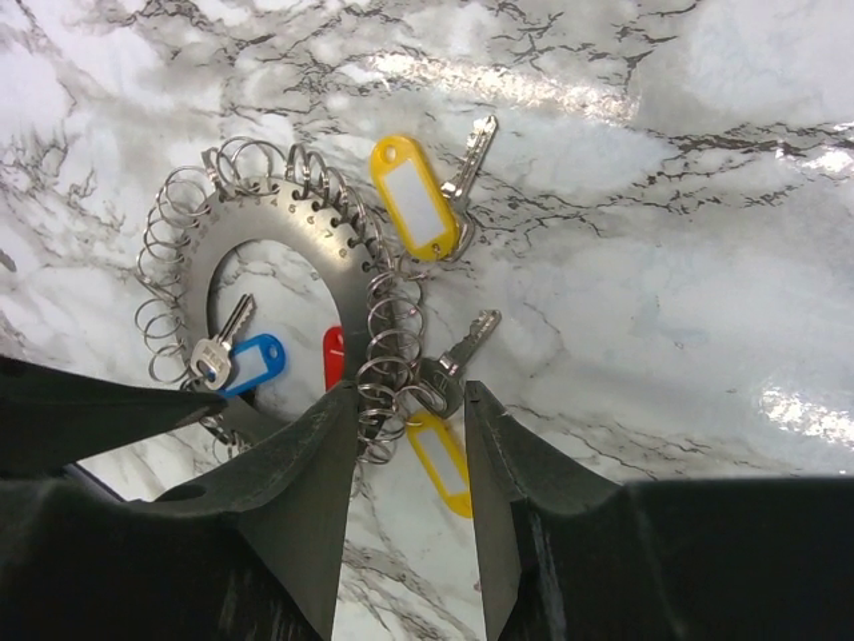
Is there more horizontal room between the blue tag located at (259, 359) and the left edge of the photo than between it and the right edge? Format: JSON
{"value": "no"}
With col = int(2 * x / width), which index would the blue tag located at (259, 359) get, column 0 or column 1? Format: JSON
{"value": "column 0"}
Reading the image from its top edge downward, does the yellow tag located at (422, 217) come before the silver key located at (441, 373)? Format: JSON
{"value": "yes"}
